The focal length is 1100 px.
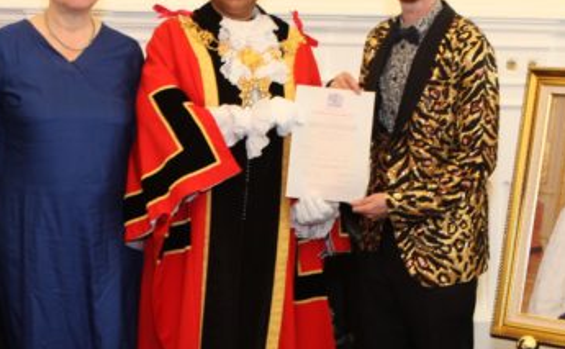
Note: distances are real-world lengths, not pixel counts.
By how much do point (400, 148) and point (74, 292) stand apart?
0.90 metres

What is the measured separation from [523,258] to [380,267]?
37 centimetres

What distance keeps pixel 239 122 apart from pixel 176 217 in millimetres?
302

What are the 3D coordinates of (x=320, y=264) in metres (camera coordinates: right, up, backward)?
(0.10, -0.24, -2.93)

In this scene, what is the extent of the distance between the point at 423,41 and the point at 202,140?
0.63 m

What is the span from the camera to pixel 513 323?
2.89m

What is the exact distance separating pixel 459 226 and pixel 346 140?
0.38 meters

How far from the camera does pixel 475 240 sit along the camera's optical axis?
114 inches

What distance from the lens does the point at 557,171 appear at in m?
2.88

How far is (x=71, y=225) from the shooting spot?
2.71 meters

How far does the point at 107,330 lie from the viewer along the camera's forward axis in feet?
9.04

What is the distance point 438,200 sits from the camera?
9.18ft

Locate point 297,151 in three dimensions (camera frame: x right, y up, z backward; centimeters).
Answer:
(4, 6, -275)

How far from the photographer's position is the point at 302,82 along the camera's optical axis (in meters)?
2.86

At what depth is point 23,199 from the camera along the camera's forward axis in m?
2.71

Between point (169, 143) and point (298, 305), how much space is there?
0.58m

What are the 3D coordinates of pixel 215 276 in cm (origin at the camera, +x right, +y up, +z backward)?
(-17, -26, -278)

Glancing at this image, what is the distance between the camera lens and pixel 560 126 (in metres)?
2.88
